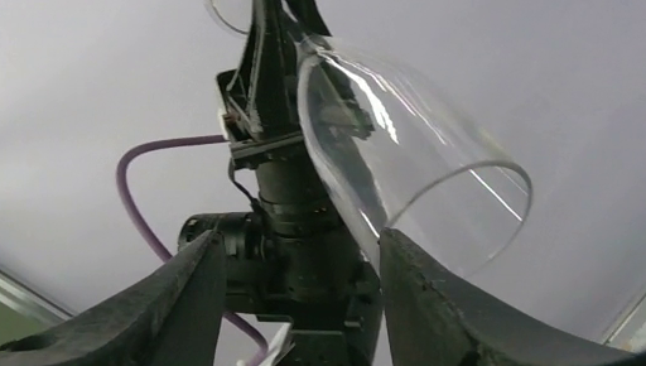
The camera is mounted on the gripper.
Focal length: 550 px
- Please report the distance between the lens and the spot at (85,165). [centimeters]
= 72.8
- Please report the distance between the lens and the spot at (192,220). [centimeters]
= 38.6
- Please report the distance between the lens and the spot at (631,6). [centimeters]
= 70.3
- Please report the distance between the lens and the spot at (9,66). [centimeters]
= 70.0
